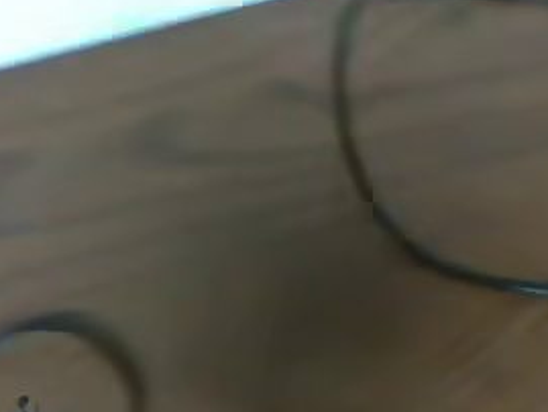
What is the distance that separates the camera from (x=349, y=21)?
1.280ft

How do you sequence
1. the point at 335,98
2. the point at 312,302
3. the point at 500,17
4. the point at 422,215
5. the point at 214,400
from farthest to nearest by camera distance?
1. the point at 500,17
2. the point at 335,98
3. the point at 422,215
4. the point at 312,302
5. the point at 214,400

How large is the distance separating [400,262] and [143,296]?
0.381 feet

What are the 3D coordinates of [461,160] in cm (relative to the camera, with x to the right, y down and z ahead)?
(9.6, -2.4, 33.0)

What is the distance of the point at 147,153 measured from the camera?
346 mm

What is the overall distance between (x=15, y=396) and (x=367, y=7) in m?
0.278

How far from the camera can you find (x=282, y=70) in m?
0.371

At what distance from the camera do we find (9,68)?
1.260 feet

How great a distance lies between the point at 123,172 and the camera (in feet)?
1.118

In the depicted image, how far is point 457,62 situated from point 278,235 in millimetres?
149

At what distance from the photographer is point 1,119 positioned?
364 mm

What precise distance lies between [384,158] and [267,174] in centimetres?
5.9

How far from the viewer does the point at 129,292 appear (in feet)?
0.996

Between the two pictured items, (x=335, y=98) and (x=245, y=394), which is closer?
(x=245, y=394)

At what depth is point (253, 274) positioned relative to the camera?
0.303m

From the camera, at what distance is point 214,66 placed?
1.234 feet

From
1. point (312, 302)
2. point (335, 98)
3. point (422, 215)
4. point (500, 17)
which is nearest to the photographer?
point (312, 302)

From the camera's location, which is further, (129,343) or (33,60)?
(33,60)

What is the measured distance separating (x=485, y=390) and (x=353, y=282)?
2.94 inches

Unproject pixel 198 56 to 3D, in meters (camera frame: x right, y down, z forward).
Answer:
(-0.040, -0.083, 0.381)

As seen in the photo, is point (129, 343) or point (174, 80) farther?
point (174, 80)

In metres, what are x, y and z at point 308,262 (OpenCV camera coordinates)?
(0.017, 0.026, 0.304)

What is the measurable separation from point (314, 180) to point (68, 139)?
0.128m
